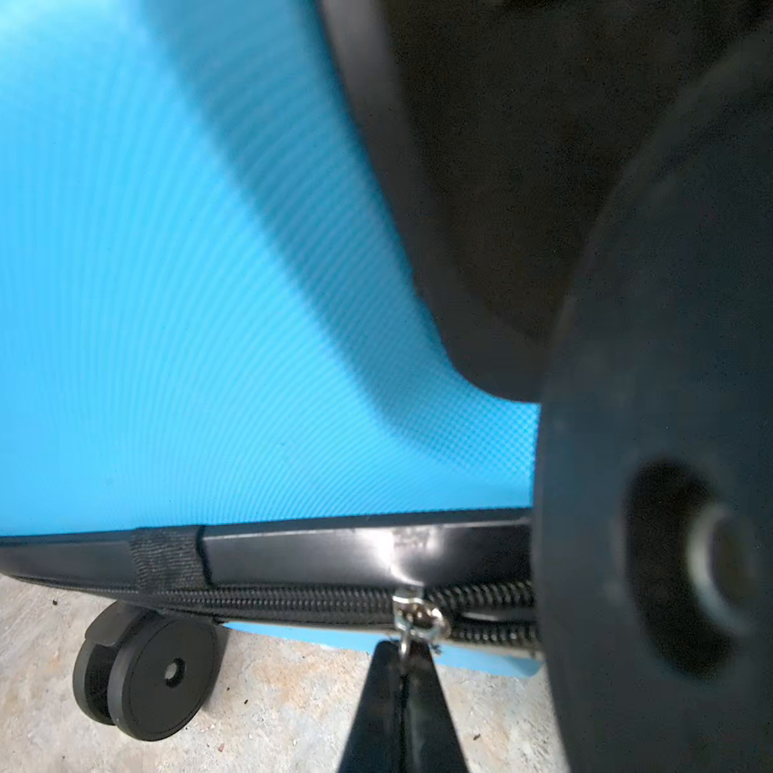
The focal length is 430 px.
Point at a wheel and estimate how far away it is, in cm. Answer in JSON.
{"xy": [162, 677], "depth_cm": 23.4}
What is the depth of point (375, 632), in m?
0.103
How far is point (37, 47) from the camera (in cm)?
4.6
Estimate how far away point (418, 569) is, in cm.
9.2
